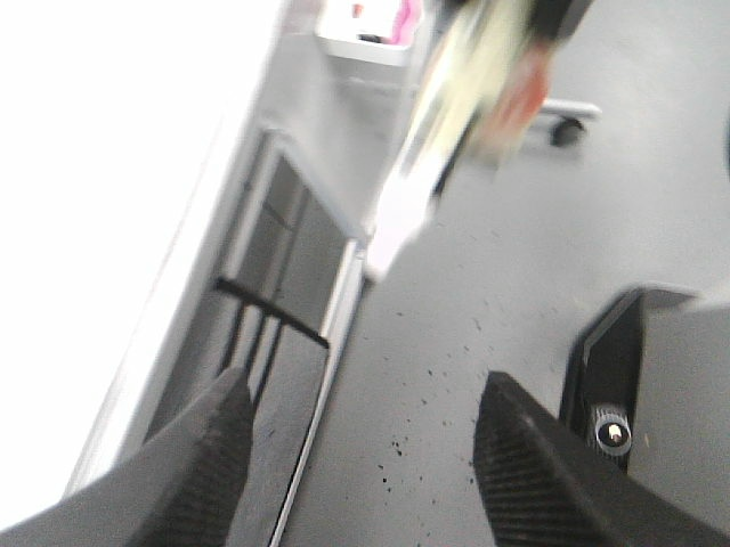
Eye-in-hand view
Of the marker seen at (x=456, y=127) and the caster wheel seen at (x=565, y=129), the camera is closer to the marker.
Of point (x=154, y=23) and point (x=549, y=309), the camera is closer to point (x=154, y=23).
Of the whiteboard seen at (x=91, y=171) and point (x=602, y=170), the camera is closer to the whiteboard seen at (x=91, y=171).
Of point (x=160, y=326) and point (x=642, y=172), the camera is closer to point (x=160, y=326).
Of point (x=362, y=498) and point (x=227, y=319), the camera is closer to point (x=227, y=319).
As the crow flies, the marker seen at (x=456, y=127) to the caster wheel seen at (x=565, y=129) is 44 inches.
